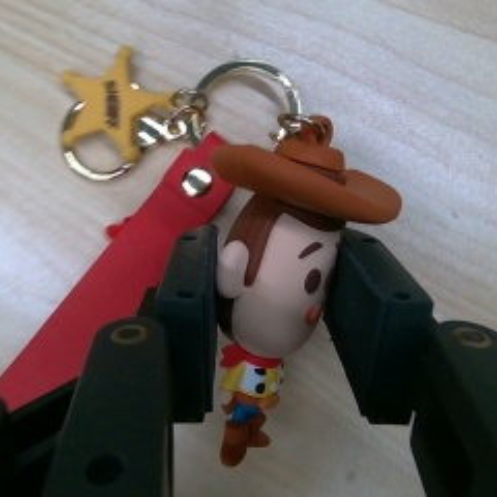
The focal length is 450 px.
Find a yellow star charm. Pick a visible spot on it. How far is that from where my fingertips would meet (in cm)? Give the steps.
Where the fingertips would meet: at (272, 274), depth: about 11.2 cm
Yellow star charm: at (117, 100), depth: about 11.9 cm
Forward = object depth - fingertip depth = 11.9 - 11.2 = 0.7 cm
Right of the fingertips: about -4.1 cm
Down from the fingertips: about -4.6 cm
Straight-line distance = sqrt(forward^2 + right^2 + down^2) = sqrt(0.7^2 + (-4.1)^2 + (-4.6)^2) = 6.2 cm
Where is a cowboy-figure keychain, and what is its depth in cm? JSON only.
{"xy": [313, 195], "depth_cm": 7.8}
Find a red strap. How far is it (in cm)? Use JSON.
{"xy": [102, 301], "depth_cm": 11.6}
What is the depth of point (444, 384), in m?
0.066
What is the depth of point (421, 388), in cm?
7.4
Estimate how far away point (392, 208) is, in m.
0.079
